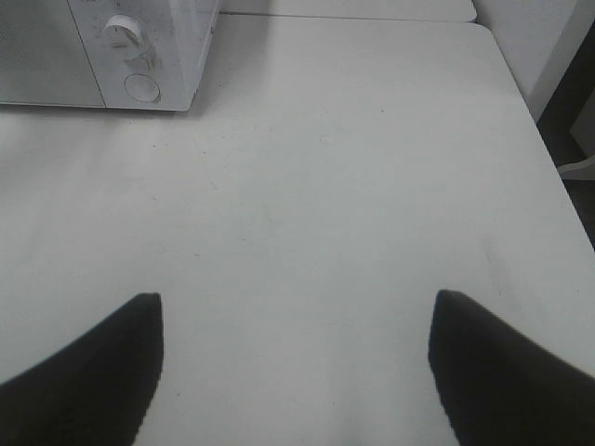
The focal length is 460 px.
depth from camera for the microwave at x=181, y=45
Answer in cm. 46.9 cm
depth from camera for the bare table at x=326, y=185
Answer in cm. 47.7 cm
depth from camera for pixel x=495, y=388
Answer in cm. 8.9 cm
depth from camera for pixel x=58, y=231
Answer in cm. 43.0 cm
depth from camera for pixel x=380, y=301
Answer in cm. 39.4 cm
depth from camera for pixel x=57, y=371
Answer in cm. 7.9 cm
